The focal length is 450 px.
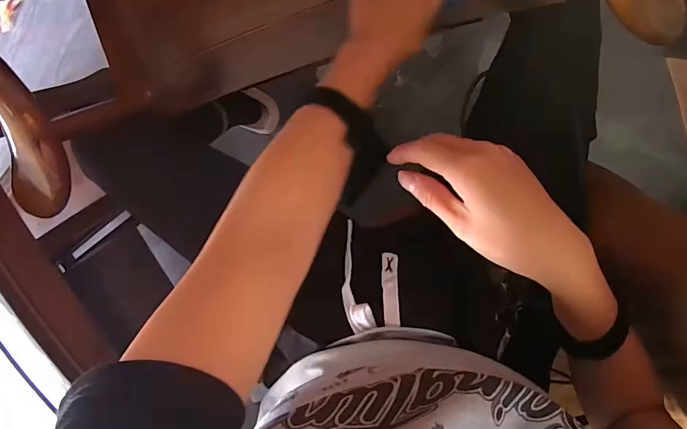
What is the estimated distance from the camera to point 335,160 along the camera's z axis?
0.326 metres

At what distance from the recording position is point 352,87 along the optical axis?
354 mm

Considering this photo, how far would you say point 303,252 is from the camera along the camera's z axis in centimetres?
29.2

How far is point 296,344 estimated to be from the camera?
0.369m

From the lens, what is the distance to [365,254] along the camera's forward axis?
417 mm

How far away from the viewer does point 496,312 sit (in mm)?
361

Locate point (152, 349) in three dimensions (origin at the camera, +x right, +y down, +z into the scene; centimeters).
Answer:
(-9.2, 6.6, 19.7)

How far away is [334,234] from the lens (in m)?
0.457

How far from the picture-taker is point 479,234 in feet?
0.918

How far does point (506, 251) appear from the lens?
0.897 feet
